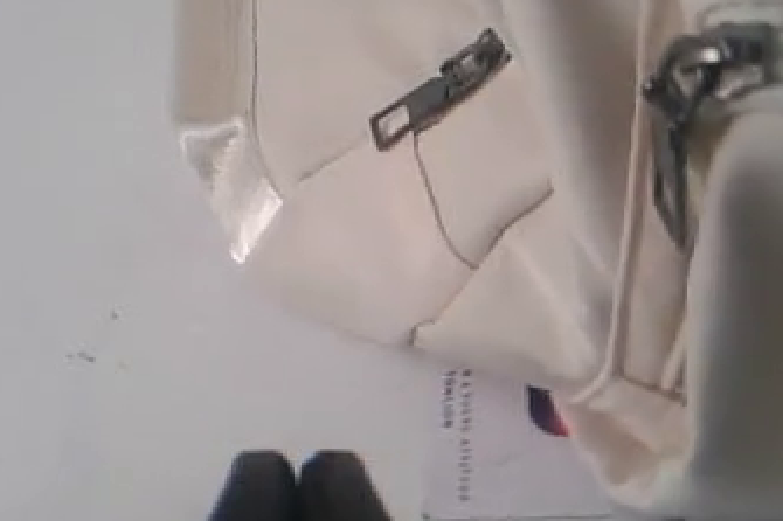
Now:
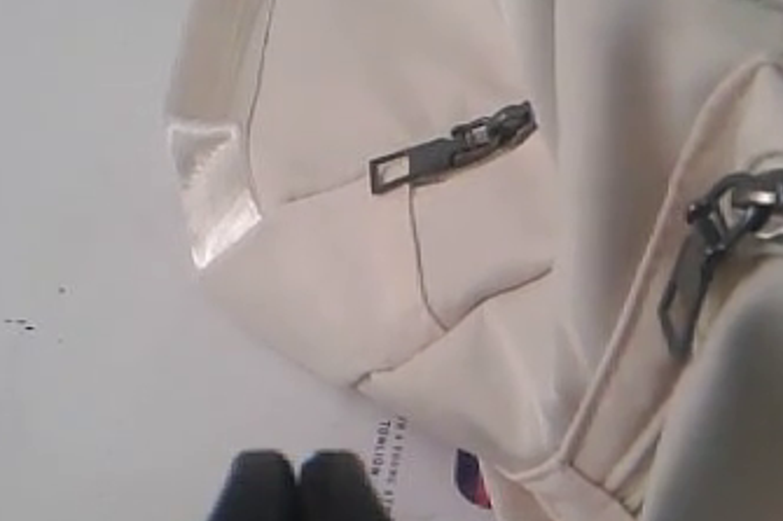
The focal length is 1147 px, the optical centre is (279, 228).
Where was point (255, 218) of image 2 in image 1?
[277, 202]
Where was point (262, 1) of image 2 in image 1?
out of view
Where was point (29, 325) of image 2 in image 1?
[89, 357]
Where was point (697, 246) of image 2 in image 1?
[661, 123]
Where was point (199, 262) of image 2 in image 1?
[238, 258]
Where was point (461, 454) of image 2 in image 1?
[530, 389]
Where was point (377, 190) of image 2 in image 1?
[383, 145]
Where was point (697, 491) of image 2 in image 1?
[733, 373]
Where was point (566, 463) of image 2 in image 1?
[616, 374]
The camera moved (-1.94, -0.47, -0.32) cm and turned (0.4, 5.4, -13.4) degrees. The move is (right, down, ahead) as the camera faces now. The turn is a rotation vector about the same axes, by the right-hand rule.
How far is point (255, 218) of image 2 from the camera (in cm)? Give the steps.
In image 1: (277, 202)
Lens distortion: small
With the camera's turn undone = (277, 202) rotated by (-0.4, -5.4, 13.4) degrees = (175, 197)
Shift in x = 175 - 255 = -80 px
Pixels from centre = 175 - 279 = -104 px
Depth = (focal length * move right - pixels from centre * move ahead) / shift = (1147 * (-1.94) - (-104) * (-0.32)) / (-80) = (-2225.18 - 33.28) / (-80) = -2258.46 / (-80) = 28.2 cm
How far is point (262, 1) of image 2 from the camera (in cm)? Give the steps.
In image 1: out of view, so can't triangulate
Estimated depth ~ 32.2 cm
